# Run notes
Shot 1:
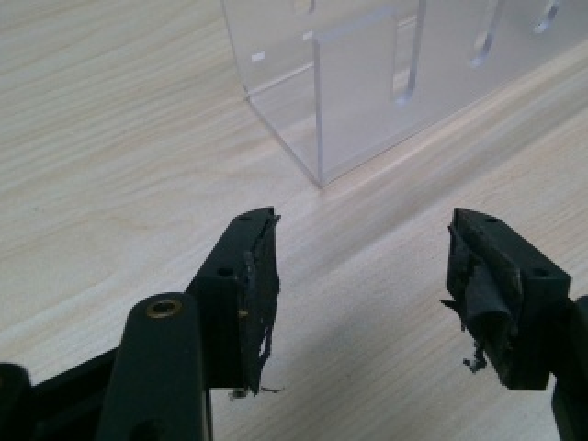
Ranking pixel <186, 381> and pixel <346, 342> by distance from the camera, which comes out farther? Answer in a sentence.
Pixel <346, 342> is further away.
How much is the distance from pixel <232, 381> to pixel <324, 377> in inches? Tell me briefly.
About 2.6in.
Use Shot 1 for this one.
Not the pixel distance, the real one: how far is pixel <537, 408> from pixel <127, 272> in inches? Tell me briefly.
About 6.1in apart.
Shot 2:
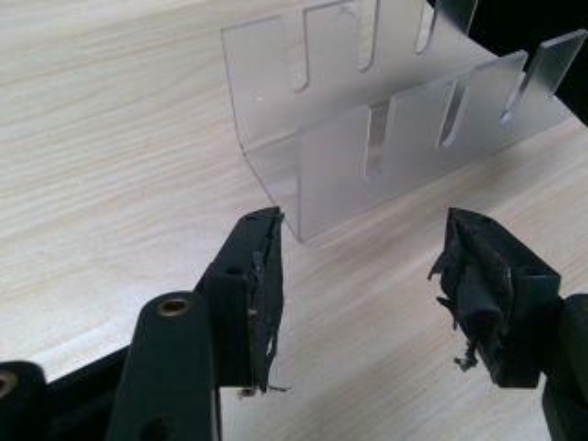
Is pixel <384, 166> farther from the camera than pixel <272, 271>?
Yes
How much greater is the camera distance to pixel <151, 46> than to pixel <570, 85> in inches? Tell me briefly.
Close to 4.2in.
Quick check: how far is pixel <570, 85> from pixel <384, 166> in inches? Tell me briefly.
roughly 4.0in
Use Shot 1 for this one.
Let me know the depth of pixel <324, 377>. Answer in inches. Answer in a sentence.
I'd estimate 5.3in.
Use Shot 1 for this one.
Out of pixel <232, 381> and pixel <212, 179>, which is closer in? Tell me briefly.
Closer: pixel <232, 381>
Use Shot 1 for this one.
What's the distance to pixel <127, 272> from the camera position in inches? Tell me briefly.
Looks like 6.3in.
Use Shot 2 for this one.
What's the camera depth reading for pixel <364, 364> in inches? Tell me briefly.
Somewhere near 6.3in.
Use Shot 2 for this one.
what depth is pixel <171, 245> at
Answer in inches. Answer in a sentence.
It's 7.6in away.
